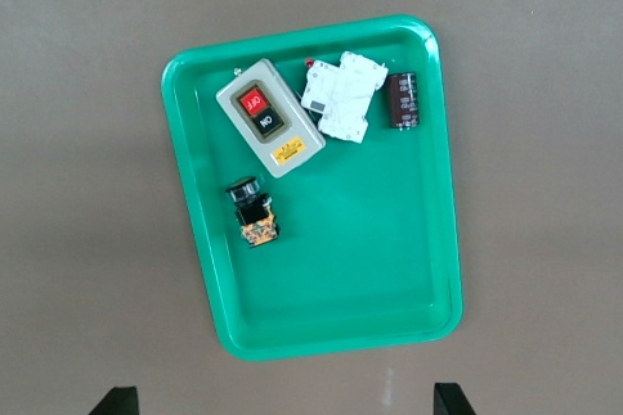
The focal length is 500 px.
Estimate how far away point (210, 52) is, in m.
0.47
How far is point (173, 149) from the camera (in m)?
0.52
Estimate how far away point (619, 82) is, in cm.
48.0
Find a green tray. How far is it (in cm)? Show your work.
Position in the image: (361, 267)
Edges: (295, 31), (338, 350)
Span in pixels = √((338 − 295)² + (350 − 31)²) = 322 px
Actual span ≈ 33.2 cm
Depth = focal length × actual span / span in pixels = 500 × 33.2 / 322 = 51.6 cm
